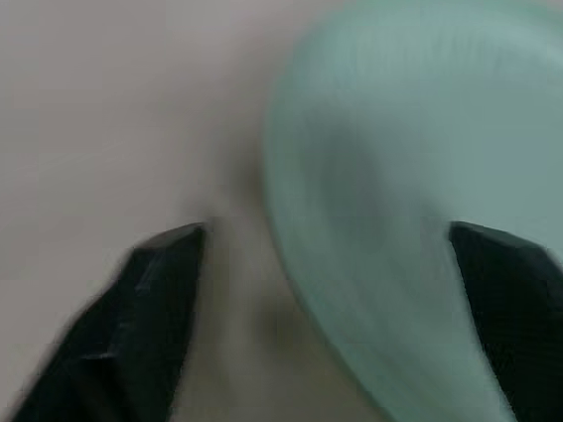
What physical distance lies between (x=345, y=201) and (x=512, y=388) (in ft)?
0.221

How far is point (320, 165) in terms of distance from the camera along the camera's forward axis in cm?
12.9

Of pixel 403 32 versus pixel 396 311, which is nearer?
pixel 396 311

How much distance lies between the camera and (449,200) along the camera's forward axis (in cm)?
13.4

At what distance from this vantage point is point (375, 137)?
5.52 inches

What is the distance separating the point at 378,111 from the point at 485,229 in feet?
0.225

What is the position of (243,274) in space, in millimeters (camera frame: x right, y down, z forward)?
(-10, 17, 108)

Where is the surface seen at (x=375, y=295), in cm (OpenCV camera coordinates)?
(2.6, 2.4, 11.0)

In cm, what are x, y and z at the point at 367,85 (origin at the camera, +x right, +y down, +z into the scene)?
(3.4, -4.9, 15.0)

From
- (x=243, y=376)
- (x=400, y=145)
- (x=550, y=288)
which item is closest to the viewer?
(x=550, y=288)

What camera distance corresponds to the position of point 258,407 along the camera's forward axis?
92mm

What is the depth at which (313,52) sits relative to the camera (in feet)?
0.494

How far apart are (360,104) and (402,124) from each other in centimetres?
1.8

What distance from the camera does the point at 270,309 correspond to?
4.10 inches

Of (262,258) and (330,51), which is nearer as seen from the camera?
(262,258)

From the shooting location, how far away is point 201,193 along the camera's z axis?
0.118 m

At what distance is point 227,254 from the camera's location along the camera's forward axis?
110mm

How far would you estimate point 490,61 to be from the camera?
0.172 metres

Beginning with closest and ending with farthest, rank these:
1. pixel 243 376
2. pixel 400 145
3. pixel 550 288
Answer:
pixel 550 288
pixel 243 376
pixel 400 145

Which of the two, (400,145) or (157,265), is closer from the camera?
(157,265)

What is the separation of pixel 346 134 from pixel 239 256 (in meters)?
0.059

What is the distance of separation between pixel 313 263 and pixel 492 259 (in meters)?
0.046

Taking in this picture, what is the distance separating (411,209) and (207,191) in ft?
0.217
